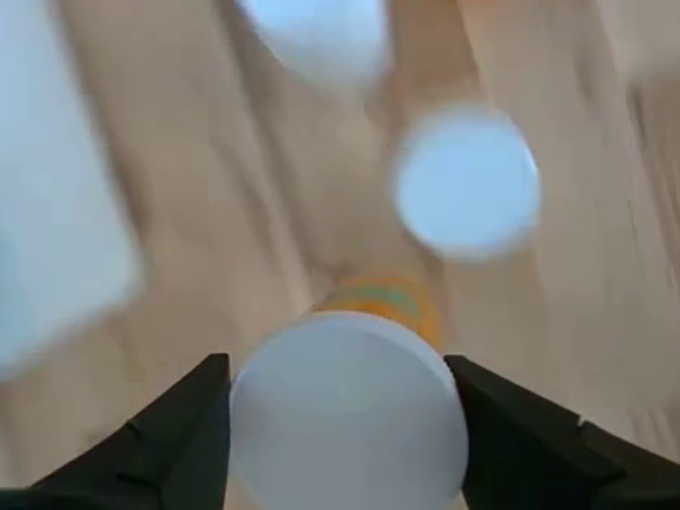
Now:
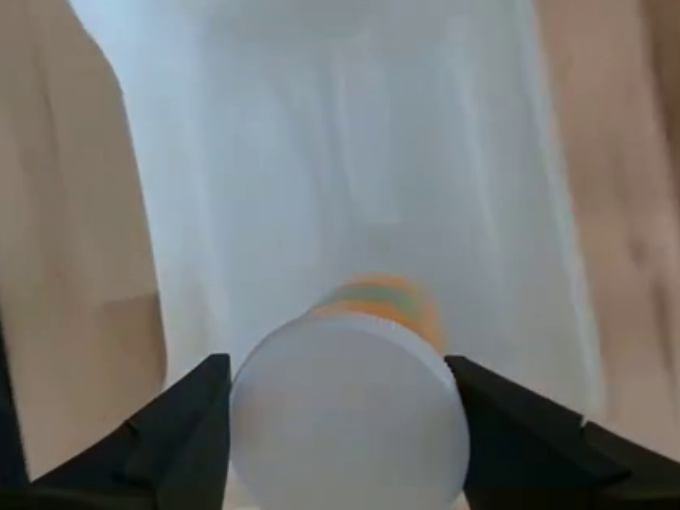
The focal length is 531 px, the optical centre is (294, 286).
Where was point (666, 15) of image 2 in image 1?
out of view
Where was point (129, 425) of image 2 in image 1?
on the gripper
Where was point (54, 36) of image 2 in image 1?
out of view
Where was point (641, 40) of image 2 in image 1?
out of view
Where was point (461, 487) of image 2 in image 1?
on the gripper
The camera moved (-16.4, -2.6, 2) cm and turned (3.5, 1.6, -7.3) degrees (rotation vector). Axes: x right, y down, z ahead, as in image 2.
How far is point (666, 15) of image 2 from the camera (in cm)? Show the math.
Match in image 1: out of view, so can't triangulate
Estimated depth ≈ 20.8 cm
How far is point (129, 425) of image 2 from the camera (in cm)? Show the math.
Match in image 1: it moves with the camera, so can't triangulate
Estimated depth ≈ 7.4 cm
